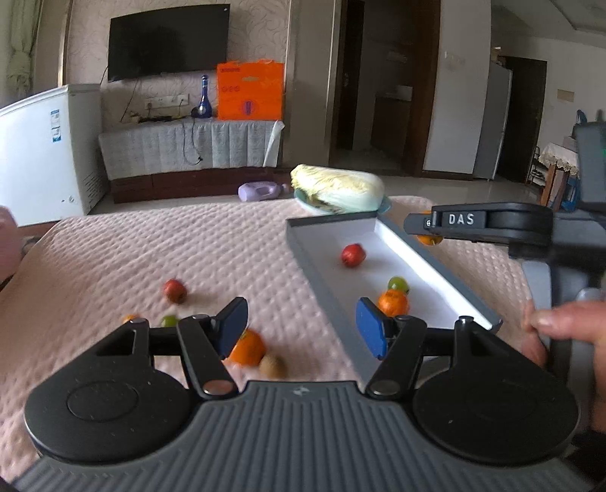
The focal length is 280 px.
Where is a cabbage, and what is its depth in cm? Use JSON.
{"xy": [337, 187], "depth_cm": 55.8}
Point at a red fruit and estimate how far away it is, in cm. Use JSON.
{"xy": [353, 255], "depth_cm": 40.0}
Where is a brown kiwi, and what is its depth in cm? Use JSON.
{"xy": [272, 365], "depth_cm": 24.0}
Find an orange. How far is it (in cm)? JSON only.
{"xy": [394, 303], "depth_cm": 30.5}
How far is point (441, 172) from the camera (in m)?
2.719
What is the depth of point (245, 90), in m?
1.556
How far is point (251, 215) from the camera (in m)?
0.556
